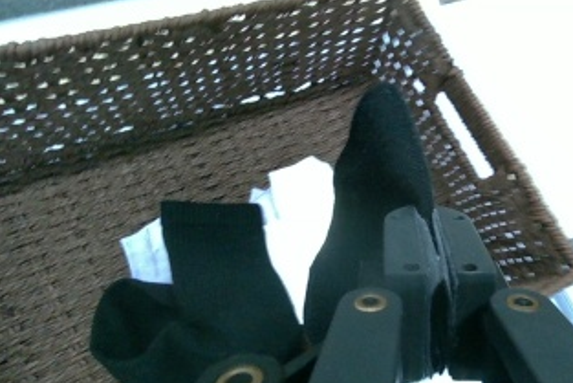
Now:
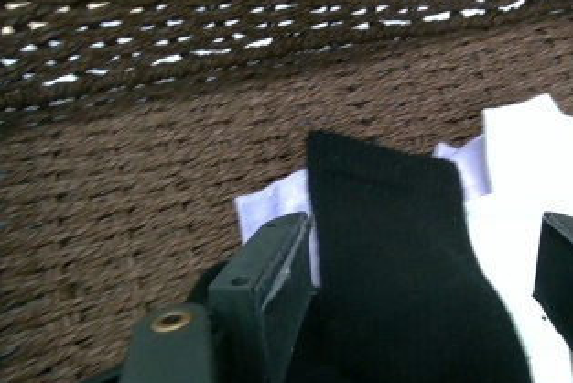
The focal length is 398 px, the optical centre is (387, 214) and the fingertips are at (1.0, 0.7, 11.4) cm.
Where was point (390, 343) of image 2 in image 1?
[218, 308]
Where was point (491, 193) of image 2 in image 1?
[279, 219]
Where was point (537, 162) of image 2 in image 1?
[305, 199]
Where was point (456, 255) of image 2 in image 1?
[257, 258]
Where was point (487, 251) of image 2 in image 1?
[279, 252]
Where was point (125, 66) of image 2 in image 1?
[20, 156]
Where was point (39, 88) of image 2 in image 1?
out of view
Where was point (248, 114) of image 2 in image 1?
[121, 180]
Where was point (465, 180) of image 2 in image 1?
[265, 212]
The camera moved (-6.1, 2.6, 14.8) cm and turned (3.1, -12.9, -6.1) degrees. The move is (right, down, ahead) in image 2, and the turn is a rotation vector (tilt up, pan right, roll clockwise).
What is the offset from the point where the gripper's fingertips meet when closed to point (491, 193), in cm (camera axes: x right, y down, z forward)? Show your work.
Same point in image 1: (279, 219)
Lens distortion: small
Without the rotation = (279, 219) rotated by (-3.1, 12.9, 6.1) degrees = (370, 234)
Parallax in x = 370 − 491 = -121 px
Pixels from centre = 370 − 387 = -17 px
Depth = (focal length × move right − pixels from centre × move ahead) ÷ parallax = (398 × (-6.1) − (-17) × 14.8) ÷ (-121) = (-2427.8 − (-251.6)) ÷ (-121) = -2176.2 ÷ (-121) = 18.0 cm
Right of the camera = (x − centre x) × depth ÷ focal length = (491 − 387) × 18.0 ÷ 398 = 4.7 cm
Down from the camera = (y − centre y) × depth ÷ focal length = (193 − 214) × 18.0 ÷ 398 = -0.9 cm
Offset = (right, down, depth) − fingertips = (4.7, -0.9, 18.0) − (1.0, 0.7, 11.4) = (3.7, -1.6, 6.6) cm
Between the fingers? no
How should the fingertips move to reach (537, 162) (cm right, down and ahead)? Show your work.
Same point in image 1: (305, 199)
Lens distortion: small
Without the rotation = (305, 199) rotated by (-3.1, 12.9, 6.1) degrees = (396, 217)
Parallax in x = 396 − 537 = -141 px
Pixels from centre = 396 − 387 = 9 px
Depth = (focal length × move right − pixels from centre × move ahead) ÷ parallax = (398 × (-6.1) − 9 × 14.8) ÷ (-141) = (-2427.8 − 133.2) ÷ (-141) = -2561 ÷ (-141) = 18.2 cm
Right of the camera = (x − centre x) × depth ÷ focal length = (537 − 387) × 18.2 ÷ 398 = 6.9 cm
Down from the camera = (y − centre y) × depth ÷ focal length = (162 − 214) × 18.2 ÷ 398 = -2.4 cm
Offset = (right, down, depth) − fingertips = (6.9, -2.4, 18.2) − (1.0, 0.7, 11.4) = (5.9, -3.1, 6.8) cm
Between the fingers? no
